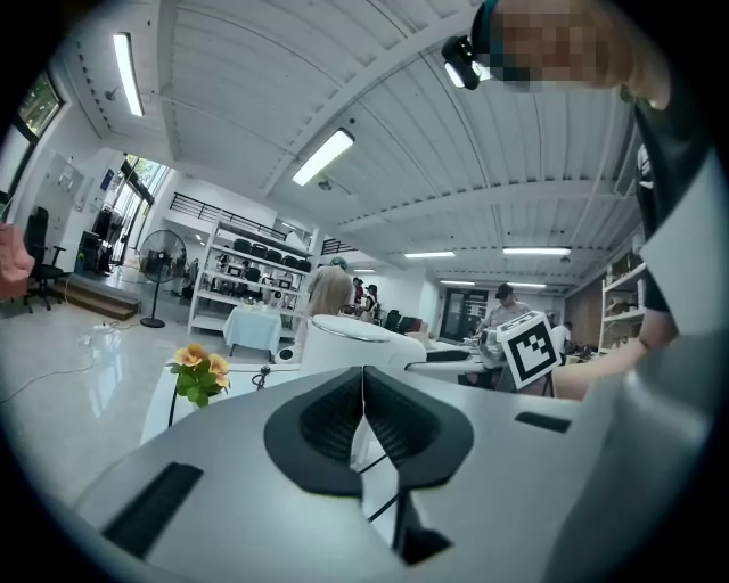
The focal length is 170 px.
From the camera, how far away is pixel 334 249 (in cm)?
588.0

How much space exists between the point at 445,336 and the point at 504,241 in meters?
3.45

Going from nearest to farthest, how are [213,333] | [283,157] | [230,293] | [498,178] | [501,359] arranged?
[501,359] < [498,178] < [283,157] < [213,333] < [230,293]

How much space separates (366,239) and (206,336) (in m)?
4.08

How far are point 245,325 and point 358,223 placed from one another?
2.85 m

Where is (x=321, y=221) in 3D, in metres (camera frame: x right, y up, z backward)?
(-0.924, 1.488, -3.735)

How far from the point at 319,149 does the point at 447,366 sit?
6.690ft

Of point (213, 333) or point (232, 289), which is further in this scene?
point (232, 289)

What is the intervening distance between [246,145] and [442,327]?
6.45m

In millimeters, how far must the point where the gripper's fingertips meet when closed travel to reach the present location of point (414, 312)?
5175

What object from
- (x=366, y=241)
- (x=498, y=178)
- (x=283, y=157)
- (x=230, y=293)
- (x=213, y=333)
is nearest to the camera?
(x=498, y=178)

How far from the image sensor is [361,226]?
3523 mm

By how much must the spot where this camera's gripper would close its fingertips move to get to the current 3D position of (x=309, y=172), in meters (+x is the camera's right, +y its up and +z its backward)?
(-0.654, 1.447, -1.714)

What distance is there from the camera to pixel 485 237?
292.2 centimetres

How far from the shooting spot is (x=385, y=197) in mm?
2636

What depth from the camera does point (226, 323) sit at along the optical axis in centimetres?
175.5

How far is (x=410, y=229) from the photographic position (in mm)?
3472

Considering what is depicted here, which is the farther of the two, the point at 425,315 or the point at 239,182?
the point at 425,315

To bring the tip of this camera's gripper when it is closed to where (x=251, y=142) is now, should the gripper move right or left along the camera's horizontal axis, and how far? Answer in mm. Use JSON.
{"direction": "left", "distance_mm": 1517}

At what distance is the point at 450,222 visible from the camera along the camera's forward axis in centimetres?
283.3

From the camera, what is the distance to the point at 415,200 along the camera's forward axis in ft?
8.31

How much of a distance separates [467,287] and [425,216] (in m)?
3.38

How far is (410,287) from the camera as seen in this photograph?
5146 mm

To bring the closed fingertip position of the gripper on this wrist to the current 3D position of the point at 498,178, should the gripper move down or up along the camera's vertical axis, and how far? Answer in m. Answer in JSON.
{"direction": "up", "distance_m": 1.371}

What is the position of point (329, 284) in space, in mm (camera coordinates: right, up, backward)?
(-330, 23, -1723)

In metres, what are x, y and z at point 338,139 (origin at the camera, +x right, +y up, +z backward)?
(-0.216, 1.363, -1.295)

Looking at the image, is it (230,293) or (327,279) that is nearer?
(327,279)
